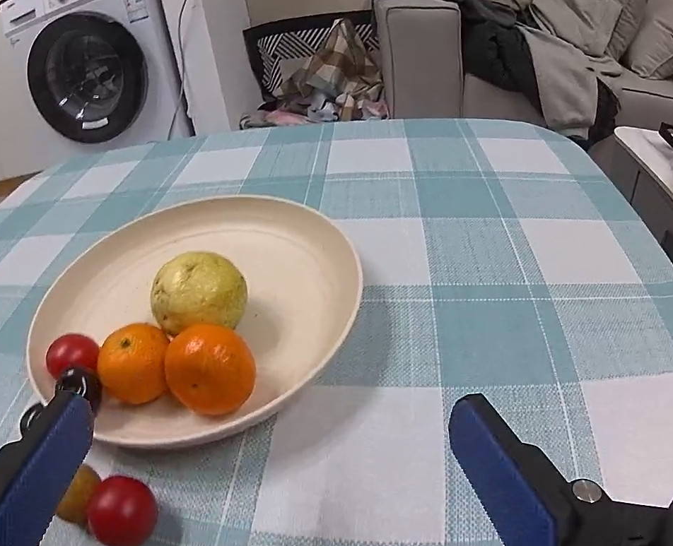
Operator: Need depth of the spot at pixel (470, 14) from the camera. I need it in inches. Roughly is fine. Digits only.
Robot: 40
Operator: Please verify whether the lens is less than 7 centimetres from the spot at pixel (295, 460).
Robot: no
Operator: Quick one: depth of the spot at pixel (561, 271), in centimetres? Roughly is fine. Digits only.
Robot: 26
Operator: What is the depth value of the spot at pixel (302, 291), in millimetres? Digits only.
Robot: 258
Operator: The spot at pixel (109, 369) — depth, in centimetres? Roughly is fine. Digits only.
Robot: 18
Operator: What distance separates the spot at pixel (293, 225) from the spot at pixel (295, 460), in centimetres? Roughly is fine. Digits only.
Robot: 16
